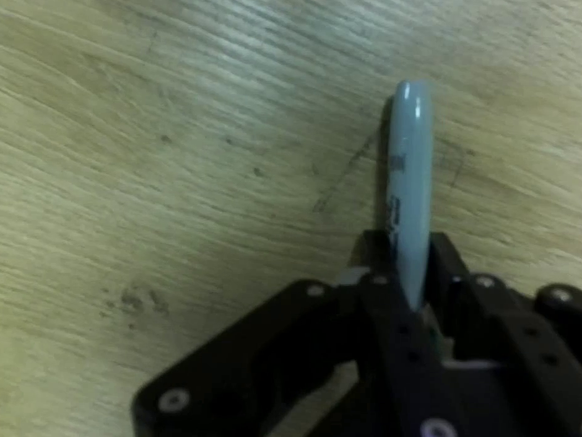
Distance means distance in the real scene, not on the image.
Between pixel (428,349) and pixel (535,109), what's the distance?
12.9 centimeters
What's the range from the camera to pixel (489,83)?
17.4 centimeters
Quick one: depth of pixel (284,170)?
17.7 centimeters
